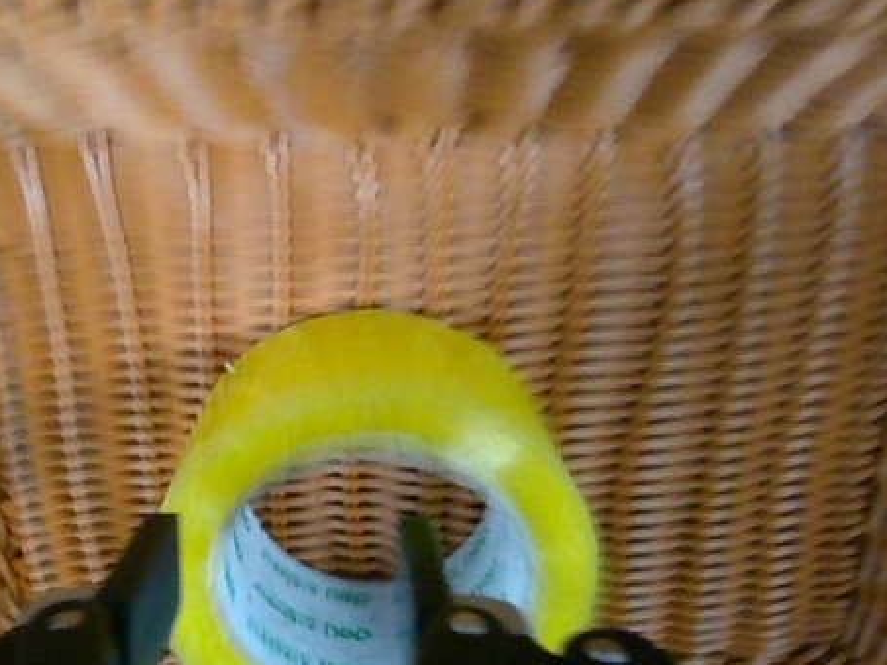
### Which of the basket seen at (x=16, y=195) and the tape is closer to the fingertips?
tape

